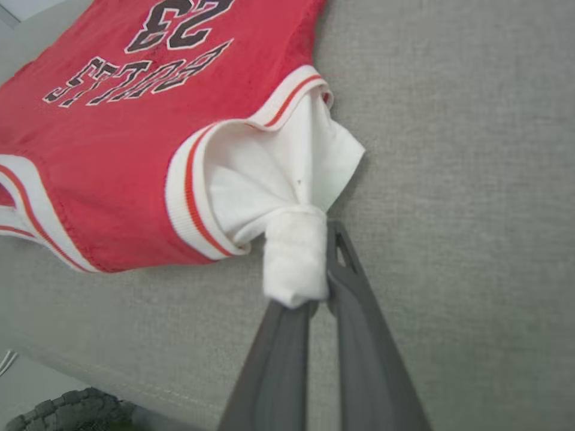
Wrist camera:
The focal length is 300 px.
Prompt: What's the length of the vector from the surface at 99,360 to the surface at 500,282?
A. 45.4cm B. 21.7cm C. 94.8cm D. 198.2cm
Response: B.

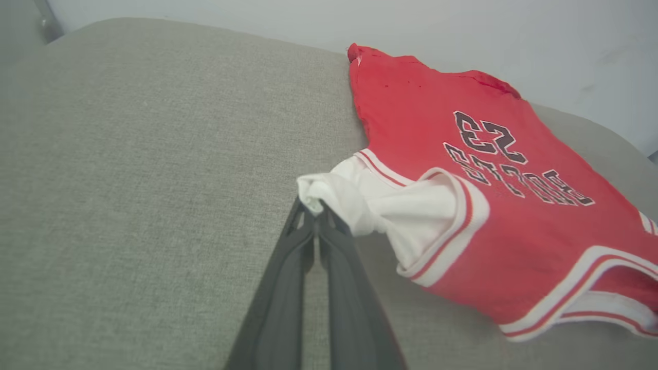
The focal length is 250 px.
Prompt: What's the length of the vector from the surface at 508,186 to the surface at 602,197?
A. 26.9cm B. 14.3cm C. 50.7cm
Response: B.

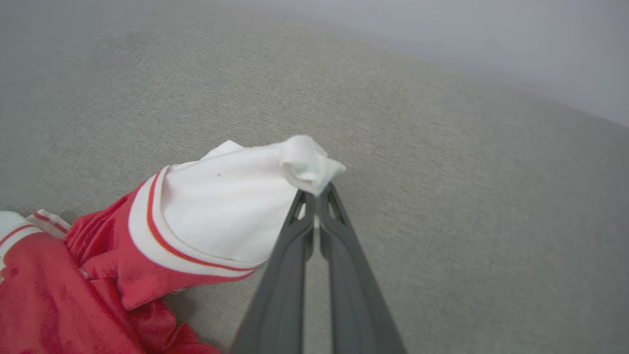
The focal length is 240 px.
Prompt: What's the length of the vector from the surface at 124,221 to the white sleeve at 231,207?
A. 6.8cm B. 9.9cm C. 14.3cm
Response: A.

